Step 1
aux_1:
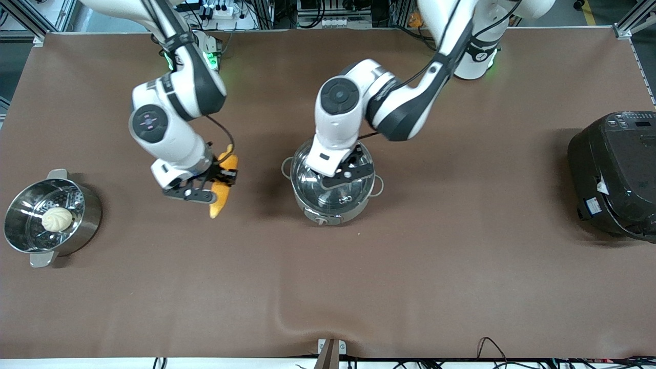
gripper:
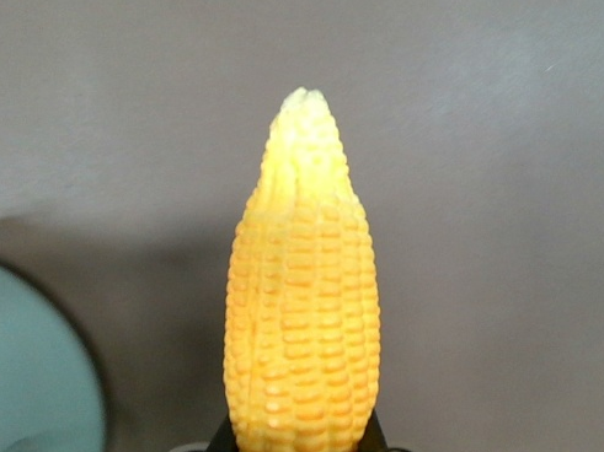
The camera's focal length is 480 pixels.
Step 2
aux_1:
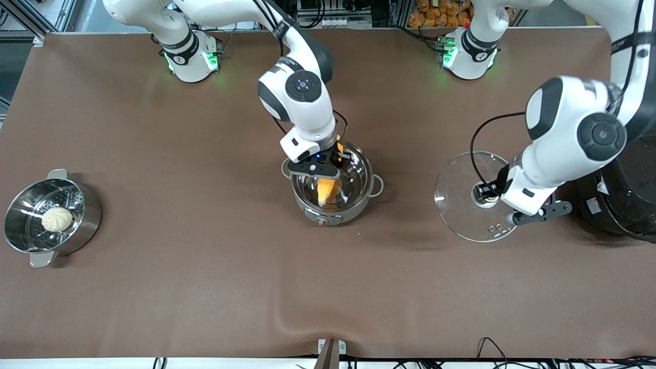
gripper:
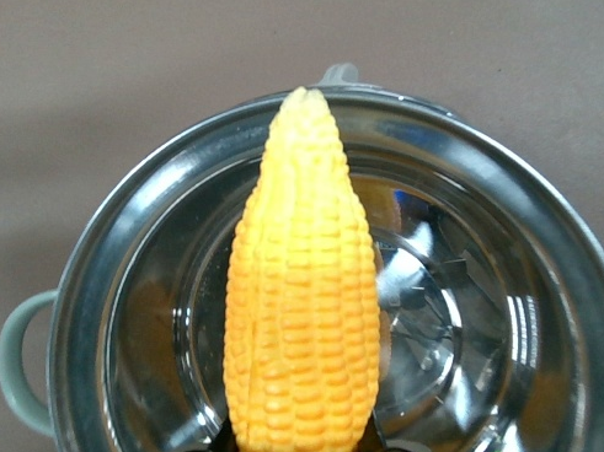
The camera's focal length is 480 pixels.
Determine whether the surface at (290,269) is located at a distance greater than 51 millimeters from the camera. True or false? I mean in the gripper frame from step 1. True
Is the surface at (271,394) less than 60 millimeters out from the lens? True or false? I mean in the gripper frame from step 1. False
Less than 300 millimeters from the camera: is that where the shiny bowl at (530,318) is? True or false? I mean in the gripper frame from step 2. True
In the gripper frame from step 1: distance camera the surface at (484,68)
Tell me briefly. Roughly 301 millimeters.
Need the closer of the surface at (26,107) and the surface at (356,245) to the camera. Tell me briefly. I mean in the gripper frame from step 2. Going with the surface at (356,245).
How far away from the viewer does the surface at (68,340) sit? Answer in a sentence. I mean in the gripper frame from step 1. The depth is 328 millimeters.
